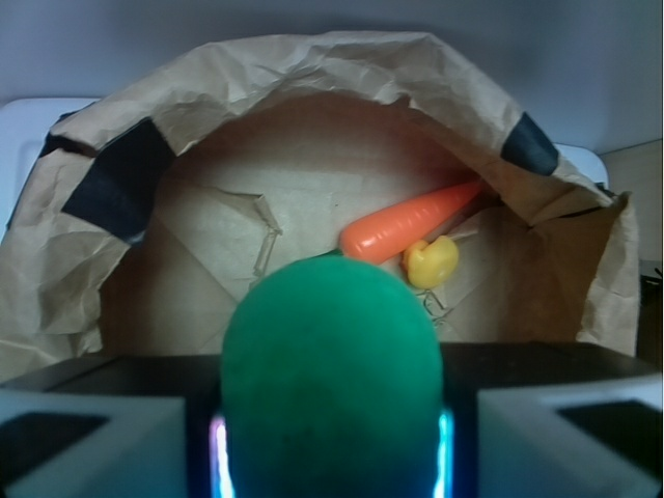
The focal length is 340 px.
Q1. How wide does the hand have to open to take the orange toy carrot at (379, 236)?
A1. 2.3 cm.

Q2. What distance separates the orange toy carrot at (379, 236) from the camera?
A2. 19.4 cm.

